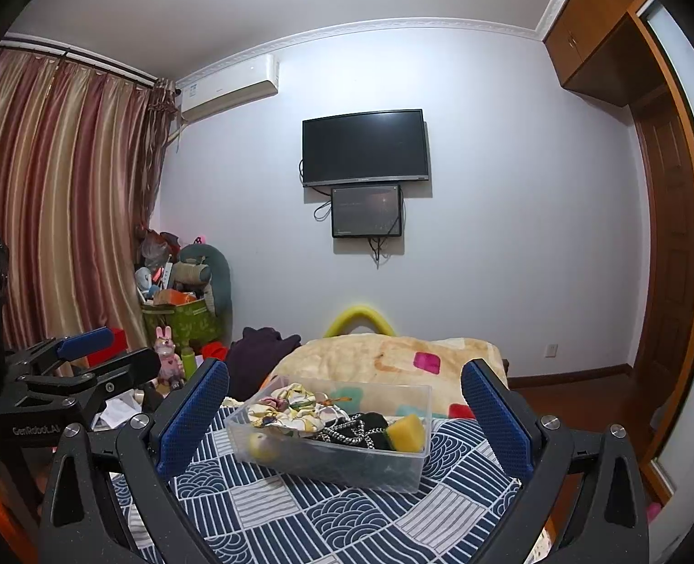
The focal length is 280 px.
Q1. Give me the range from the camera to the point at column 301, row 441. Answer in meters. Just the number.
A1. 0.27

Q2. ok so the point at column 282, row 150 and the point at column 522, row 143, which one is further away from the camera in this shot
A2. point at column 282, row 150

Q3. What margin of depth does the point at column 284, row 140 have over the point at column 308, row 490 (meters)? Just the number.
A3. 1.34

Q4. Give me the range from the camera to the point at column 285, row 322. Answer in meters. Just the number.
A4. 1.78

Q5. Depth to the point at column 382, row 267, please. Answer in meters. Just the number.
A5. 1.60

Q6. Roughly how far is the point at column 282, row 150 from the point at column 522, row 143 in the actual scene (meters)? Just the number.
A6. 1.49

